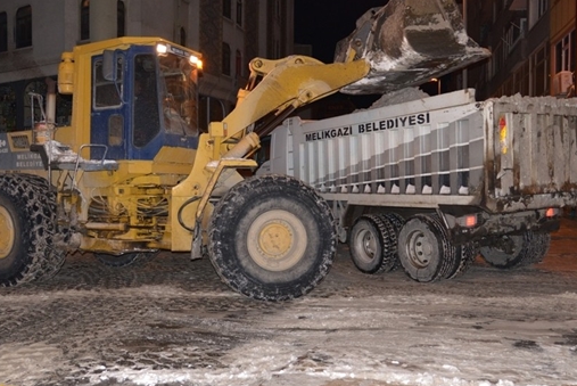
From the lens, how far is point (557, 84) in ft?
63.7

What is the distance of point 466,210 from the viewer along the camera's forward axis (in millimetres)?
8061

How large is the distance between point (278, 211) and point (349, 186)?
2.77m

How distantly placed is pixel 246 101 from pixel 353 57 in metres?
1.79

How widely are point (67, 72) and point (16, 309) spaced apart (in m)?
3.33

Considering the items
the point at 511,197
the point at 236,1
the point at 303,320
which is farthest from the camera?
the point at 236,1

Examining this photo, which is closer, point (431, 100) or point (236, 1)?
point (431, 100)

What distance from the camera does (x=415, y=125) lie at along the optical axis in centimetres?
849

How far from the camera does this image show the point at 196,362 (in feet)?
16.3

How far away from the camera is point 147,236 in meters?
7.92

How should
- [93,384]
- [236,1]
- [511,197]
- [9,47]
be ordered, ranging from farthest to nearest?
[236,1] > [9,47] > [511,197] > [93,384]

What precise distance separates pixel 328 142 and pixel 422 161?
2.04m

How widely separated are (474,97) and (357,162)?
220 centimetres

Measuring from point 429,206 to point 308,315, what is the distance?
2784mm

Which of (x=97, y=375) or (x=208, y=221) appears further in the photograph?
(x=208, y=221)

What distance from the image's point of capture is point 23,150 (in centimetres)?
867

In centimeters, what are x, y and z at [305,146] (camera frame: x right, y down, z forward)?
(30, -83, 1055)

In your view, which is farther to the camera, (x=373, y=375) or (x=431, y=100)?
(x=431, y=100)

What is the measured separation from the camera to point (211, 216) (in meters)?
7.11

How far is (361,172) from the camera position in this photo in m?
9.37

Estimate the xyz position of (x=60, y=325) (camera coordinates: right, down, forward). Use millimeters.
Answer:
(-2413, 1399, 6130)

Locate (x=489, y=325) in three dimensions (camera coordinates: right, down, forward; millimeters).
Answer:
(2100, 1380, 6195)

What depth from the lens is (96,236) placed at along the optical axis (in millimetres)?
8007
